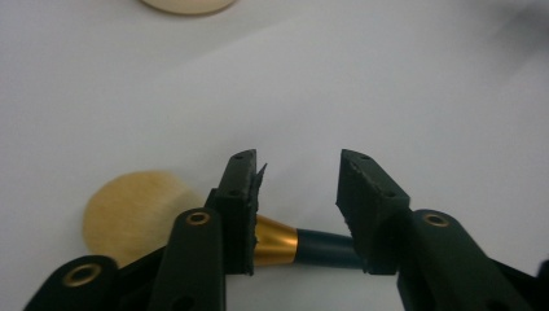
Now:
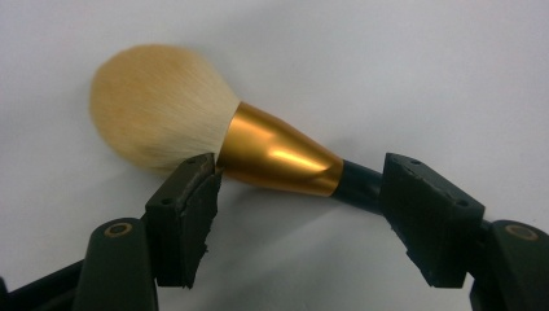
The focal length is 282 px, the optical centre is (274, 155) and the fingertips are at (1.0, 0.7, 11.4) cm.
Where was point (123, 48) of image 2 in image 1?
[110, 179]
